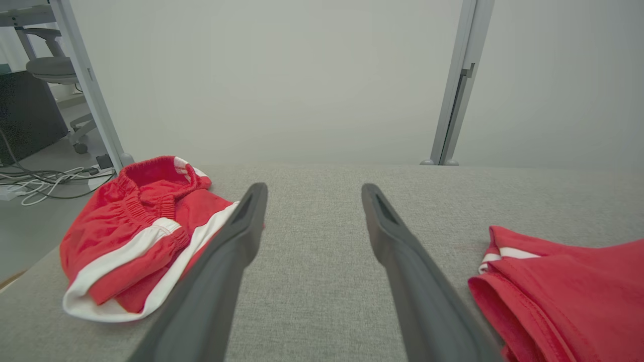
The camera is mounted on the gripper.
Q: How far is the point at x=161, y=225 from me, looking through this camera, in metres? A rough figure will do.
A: Looks like 0.22 m.
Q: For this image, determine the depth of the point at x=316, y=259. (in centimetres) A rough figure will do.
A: Its depth is about 24 cm.
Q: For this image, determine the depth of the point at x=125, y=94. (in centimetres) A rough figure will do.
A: Depth: 70 cm.
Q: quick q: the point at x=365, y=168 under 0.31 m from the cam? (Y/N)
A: N
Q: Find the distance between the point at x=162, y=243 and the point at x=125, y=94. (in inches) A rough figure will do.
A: About 28 in, straight-line.
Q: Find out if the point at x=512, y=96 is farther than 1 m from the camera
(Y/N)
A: N
